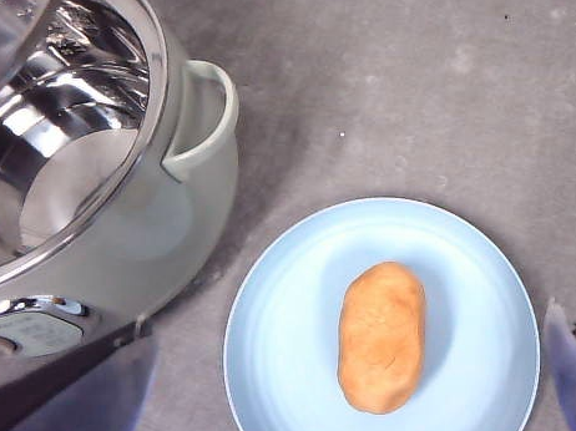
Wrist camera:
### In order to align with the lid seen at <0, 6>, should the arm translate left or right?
Left

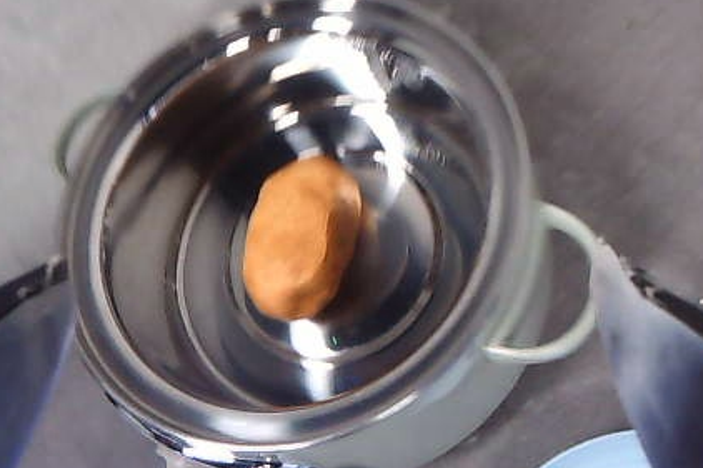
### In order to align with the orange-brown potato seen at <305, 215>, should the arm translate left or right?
Left

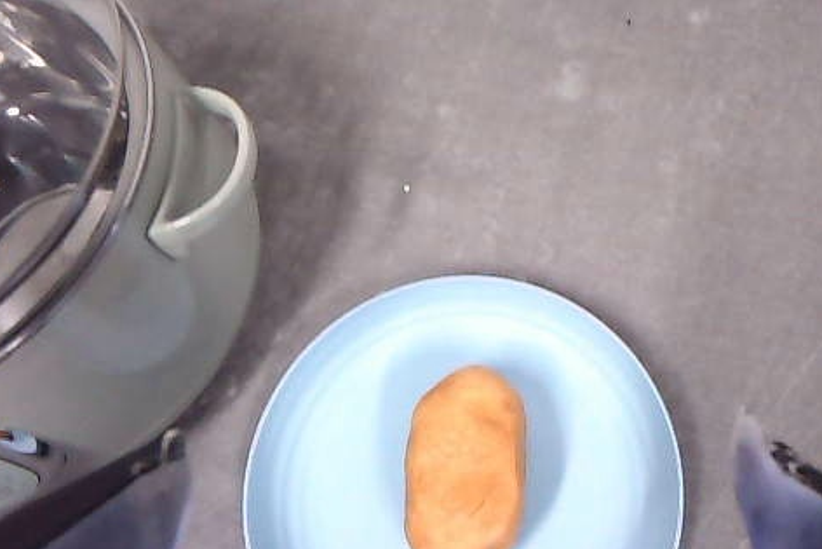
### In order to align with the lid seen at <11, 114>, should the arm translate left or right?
Left

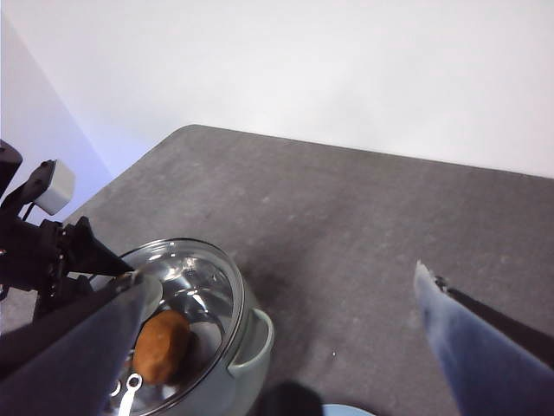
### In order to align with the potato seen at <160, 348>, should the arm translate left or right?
Left

